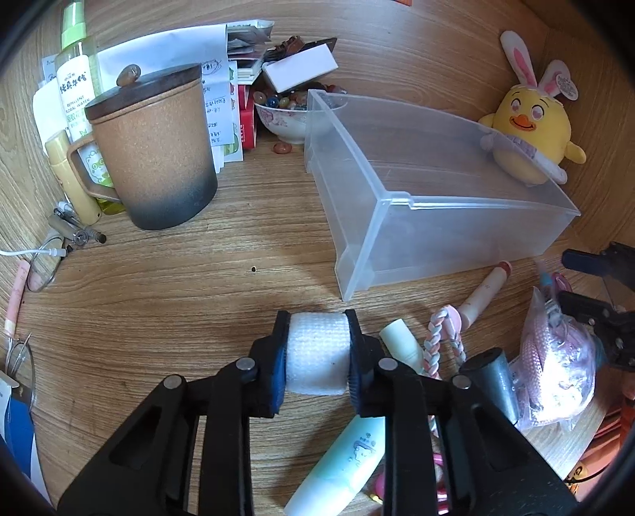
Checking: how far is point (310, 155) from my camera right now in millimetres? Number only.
212

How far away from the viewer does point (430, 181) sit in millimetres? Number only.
243

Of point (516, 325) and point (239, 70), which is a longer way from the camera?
point (239, 70)

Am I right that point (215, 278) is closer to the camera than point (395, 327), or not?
No.

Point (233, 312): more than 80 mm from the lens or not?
Yes.

